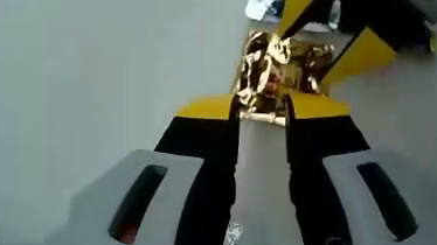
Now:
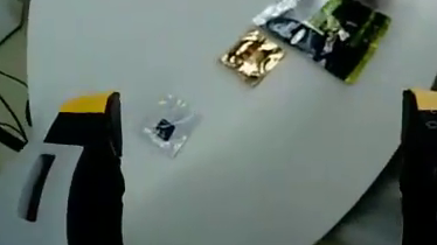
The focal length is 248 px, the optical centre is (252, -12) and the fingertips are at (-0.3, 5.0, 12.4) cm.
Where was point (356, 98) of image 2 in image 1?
out of view
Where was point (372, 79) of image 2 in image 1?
out of view
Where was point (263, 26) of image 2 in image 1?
[267, 16]
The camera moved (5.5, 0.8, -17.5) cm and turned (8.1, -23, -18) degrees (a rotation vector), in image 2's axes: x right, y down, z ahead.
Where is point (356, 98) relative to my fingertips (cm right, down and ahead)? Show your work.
Match in image 1: out of view, so can't triangulate
Estimated depth: about 23.7 cm
Right of the camera: about 11.5 cm
Down from the camera: about 12.1 cm
Offset = (right, down, depth) - fingertips = (11.5, 12.1, 23.7) - (-0.3, 5.0, 12.4) = (11.8, 7.1, 11.3) cm
Between the fingers? no
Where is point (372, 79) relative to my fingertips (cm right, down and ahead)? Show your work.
Match in image 1: out of view, so can't triangulate
Estimated depth: about 24.9 cm
Right of the camera: about 13.8 cm
Down from the camera: about 10.6 cm
Offset = (right, down, depth) - fingertips = (13.8, 10.6, 24.9) - (-0.3, 5.0, 12.4) = (14.1, 5.6, 12.5) cm
Between the fingers? no
